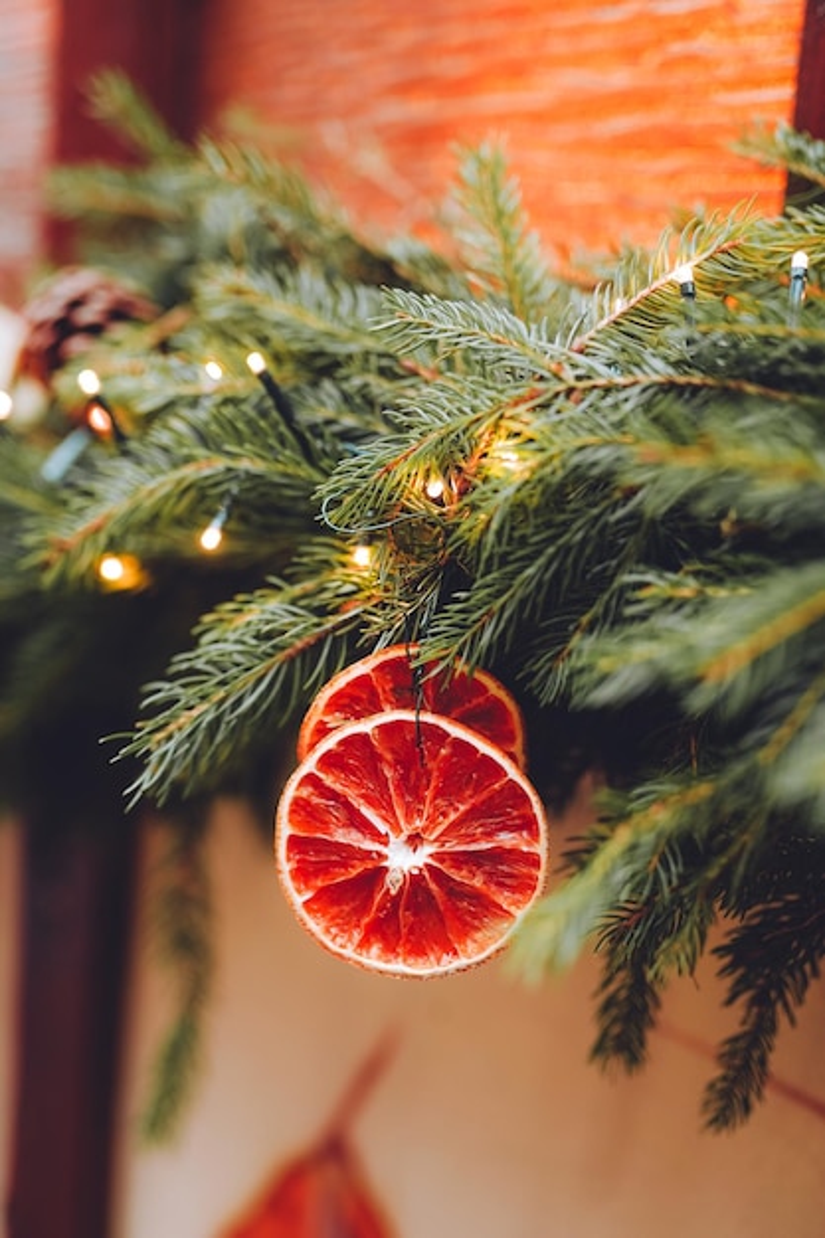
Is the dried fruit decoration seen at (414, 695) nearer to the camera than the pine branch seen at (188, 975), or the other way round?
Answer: dried fruit decoration
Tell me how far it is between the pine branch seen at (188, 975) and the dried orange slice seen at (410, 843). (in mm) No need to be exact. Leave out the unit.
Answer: 275
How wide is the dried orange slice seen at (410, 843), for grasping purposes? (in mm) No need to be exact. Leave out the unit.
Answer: 62
